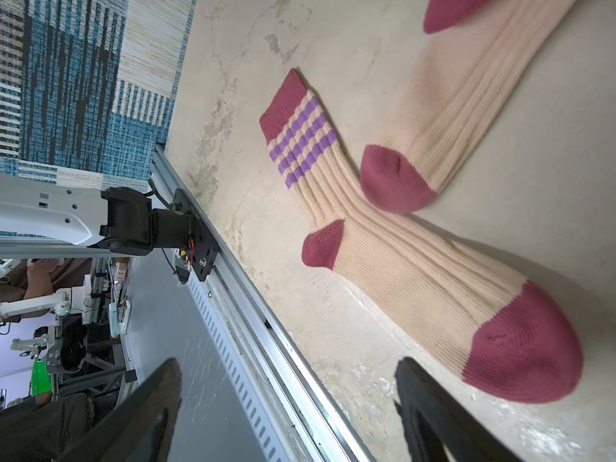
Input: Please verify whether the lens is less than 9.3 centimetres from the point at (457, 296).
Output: no
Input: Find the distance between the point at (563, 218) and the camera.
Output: 14.8 centimetres
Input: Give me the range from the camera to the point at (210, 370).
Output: 39.0 centimetres
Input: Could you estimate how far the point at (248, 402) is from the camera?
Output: 32.4 centimetres
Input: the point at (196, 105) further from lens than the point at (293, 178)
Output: yes
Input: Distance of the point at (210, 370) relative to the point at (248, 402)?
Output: 10.0 centimetres
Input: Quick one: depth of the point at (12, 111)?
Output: 45.5 centimetres
